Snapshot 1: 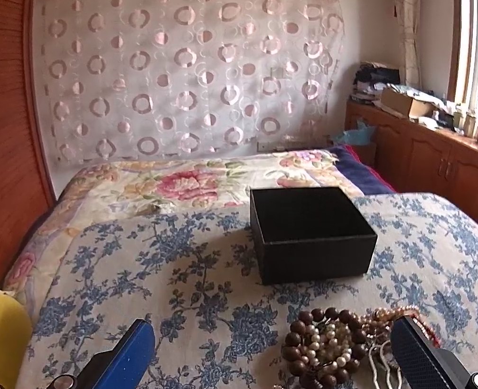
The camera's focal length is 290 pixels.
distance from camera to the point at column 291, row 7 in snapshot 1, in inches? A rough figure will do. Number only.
73

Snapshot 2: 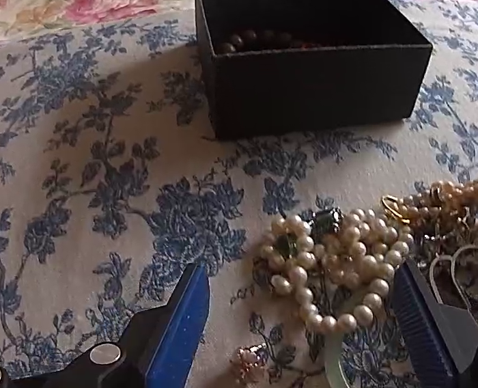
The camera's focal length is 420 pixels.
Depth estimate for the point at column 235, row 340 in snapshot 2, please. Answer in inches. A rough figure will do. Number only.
7

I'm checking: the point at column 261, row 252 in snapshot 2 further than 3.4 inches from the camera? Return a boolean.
true

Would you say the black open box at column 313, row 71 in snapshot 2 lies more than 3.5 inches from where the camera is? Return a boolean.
true

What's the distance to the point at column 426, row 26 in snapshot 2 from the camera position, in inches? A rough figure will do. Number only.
14

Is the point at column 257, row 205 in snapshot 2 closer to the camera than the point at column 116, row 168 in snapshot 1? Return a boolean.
true

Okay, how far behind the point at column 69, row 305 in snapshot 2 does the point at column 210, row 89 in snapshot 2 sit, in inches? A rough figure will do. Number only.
2

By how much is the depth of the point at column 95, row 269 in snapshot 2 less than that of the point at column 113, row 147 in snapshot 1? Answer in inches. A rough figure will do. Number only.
74

